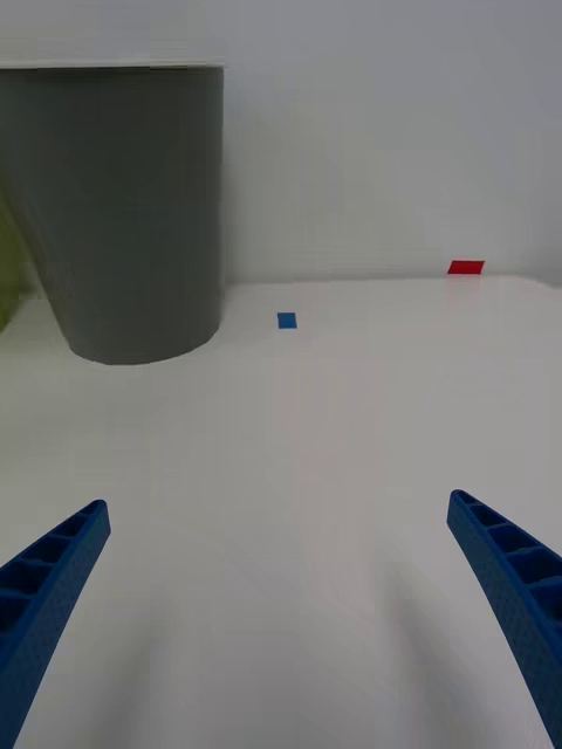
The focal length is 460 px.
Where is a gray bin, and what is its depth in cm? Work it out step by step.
Location: (123, 212)
Edges: (112, 67), (112, 364)
Size in the image = 364 - 67 = 297 px
Actual size ≈ 23.1 cm
Depth = focal length × actual size / size in the image = 460 × 23.1 / 297 = 35.8 cm
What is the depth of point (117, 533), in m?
0.266
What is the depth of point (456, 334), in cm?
46.4
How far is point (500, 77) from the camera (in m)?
0.468
